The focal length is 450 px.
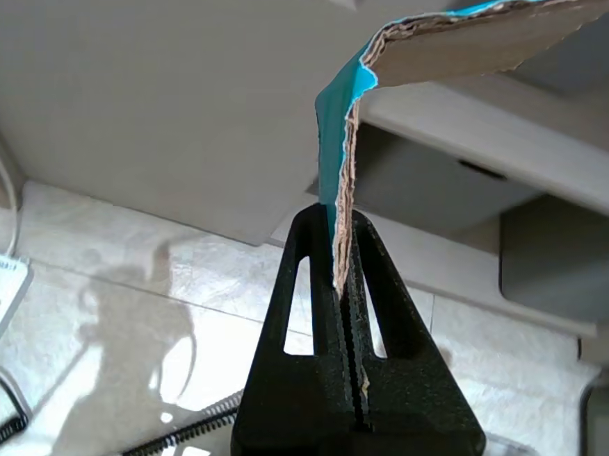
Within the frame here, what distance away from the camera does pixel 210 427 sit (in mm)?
680

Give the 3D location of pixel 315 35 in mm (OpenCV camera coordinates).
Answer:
(7, -145, 345)

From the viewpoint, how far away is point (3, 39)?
1.305ft

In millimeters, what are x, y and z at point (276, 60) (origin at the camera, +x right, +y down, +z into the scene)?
(-24, -137, 375)

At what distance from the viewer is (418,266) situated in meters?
0.850

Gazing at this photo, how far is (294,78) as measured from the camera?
1.282 feet

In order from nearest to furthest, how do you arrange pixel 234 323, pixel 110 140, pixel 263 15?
pixel 263 15
pixel 110 140
pixel 234 323

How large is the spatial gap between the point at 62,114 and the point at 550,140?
0.533 metres

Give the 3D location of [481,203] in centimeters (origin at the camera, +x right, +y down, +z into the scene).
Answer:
(27.7, -3.9, 72.7)

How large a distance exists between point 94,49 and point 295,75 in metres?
0.178

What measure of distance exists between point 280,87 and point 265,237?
1.174ft

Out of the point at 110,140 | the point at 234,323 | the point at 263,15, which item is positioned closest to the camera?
the point at 263,15

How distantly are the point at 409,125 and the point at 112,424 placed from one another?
58.9 cm

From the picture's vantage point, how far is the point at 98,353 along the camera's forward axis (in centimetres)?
67.3

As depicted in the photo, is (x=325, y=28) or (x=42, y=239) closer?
(x=325, y=28)

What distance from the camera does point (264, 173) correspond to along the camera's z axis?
54.7cm

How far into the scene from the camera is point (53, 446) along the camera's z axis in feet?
2.062

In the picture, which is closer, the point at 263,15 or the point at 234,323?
the point at 263,15

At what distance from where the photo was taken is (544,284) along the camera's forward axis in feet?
2.578

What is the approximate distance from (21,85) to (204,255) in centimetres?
37.0

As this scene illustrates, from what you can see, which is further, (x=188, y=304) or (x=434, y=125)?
(x=188, y=304)

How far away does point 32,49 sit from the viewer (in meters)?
0.406

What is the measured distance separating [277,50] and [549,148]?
31.8 cm
